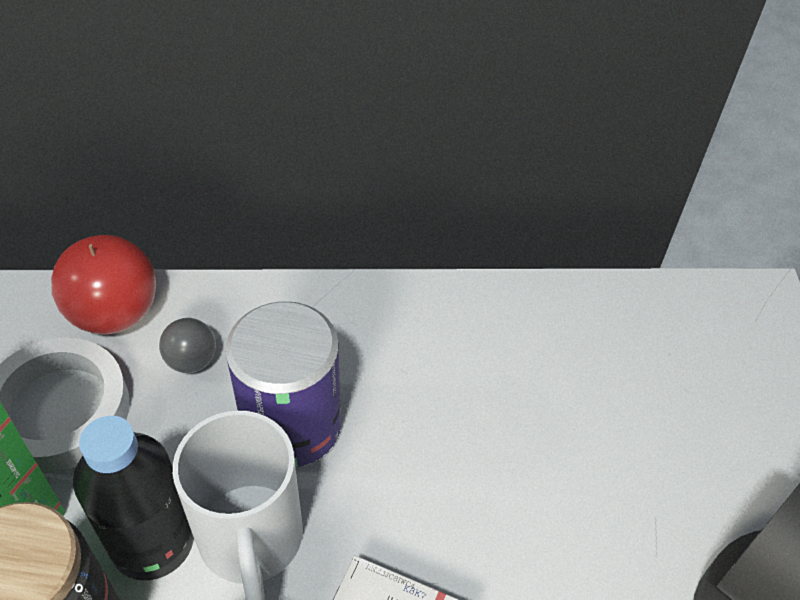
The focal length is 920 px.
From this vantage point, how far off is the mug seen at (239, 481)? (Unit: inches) 25 inches
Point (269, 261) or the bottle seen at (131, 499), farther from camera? point (269, 261)
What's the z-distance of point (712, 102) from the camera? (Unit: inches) 39 inches
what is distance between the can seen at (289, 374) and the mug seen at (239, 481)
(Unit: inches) 4 inches
